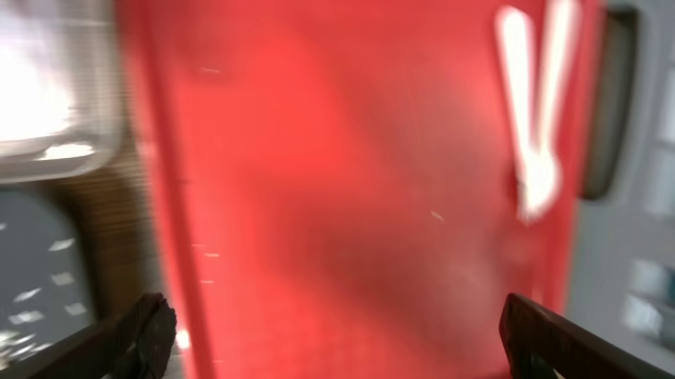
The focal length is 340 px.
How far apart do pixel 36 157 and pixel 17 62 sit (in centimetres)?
4.3

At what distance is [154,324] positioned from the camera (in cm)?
8.6

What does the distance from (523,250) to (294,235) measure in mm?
196

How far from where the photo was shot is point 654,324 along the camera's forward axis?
10.00 inches

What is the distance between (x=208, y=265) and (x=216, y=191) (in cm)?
4.6

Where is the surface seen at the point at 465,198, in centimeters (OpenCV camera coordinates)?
(9.4, 0.6, 25.3)

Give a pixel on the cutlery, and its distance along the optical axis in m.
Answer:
[540,181], 0.255 m

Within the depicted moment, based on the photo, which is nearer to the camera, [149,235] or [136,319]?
[136,319]

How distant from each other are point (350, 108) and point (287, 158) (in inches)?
1.94

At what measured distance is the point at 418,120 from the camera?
0.226 m

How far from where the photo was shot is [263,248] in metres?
0.211

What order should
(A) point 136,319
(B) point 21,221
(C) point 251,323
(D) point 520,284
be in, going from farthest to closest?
1. (D) point 520,284
2. (C) point 251,323
3. (B) point 21,221
4. (A) point 136,319

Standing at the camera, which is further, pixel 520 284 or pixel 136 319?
pixel 520 284

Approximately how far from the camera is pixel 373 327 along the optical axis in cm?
25.2

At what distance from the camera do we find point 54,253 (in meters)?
0.174

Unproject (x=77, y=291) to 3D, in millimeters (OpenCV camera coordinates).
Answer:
(-140, 54, 182)

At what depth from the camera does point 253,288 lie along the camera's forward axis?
0.704ft

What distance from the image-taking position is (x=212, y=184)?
0.193 m
